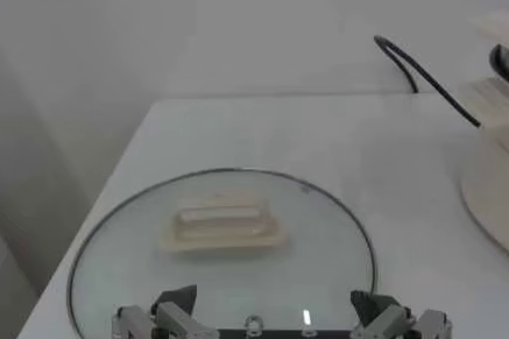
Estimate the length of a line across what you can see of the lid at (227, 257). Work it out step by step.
True size ~ 28.5 cm
Opposite edges: (68, 285), (366, 234)
Size in the image = sqrt((366 - 68)**2 + (285 - 234)**2) = 302 px
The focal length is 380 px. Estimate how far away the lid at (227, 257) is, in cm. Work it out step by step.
Distance from the camera = focal length * true size / size in the image = 380 * 28.5 / 302 = 35.9 cm
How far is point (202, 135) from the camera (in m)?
0.562
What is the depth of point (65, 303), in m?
0.333
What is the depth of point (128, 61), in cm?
63.0
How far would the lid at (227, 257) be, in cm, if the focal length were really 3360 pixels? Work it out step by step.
Distance from the camera = focal length * true size / size in the image = 3360 * 28.5 / 302 = 317.1 cm
